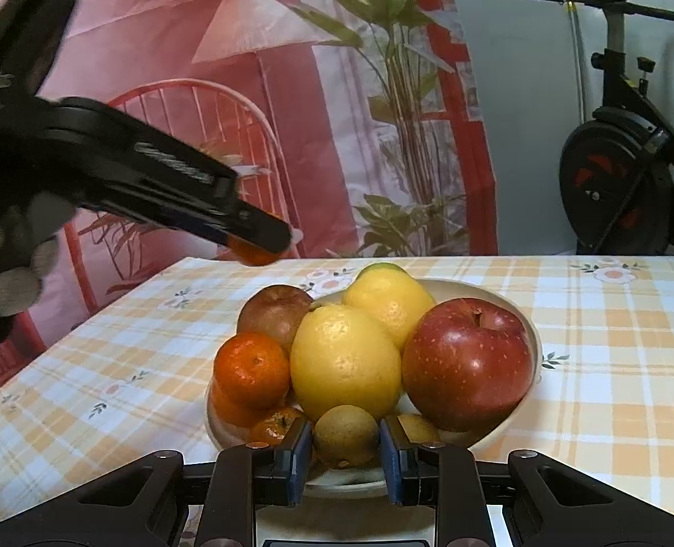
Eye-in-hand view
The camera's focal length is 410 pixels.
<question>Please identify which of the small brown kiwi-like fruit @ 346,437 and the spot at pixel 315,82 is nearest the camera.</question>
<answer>small brown kiwi-like fruit @ 346,437</answer>
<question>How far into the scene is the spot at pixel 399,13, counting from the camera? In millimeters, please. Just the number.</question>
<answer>766</answer>
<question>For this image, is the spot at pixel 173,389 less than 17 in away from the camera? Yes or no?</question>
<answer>Yes</answer>
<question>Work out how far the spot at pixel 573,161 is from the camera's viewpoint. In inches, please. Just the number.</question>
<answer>46.0</answer>
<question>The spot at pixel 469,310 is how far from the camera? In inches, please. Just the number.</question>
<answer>7.3</answer>
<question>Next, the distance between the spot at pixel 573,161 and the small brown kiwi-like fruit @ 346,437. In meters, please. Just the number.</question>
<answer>1.353</answer>
